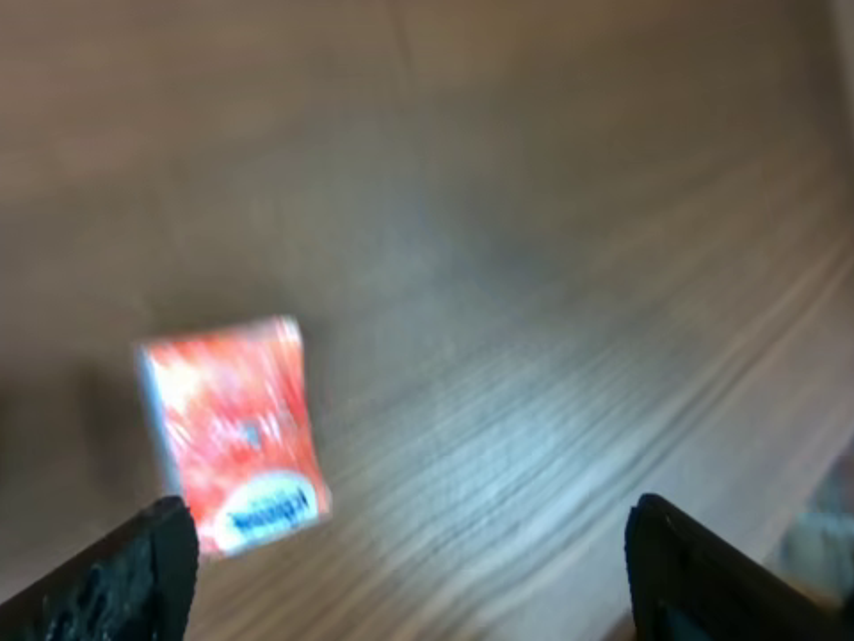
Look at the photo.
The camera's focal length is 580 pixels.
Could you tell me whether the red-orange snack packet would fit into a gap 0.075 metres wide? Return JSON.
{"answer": true}
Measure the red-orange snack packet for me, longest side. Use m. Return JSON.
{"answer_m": 0.075}
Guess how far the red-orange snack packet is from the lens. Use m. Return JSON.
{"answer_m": 0.195}
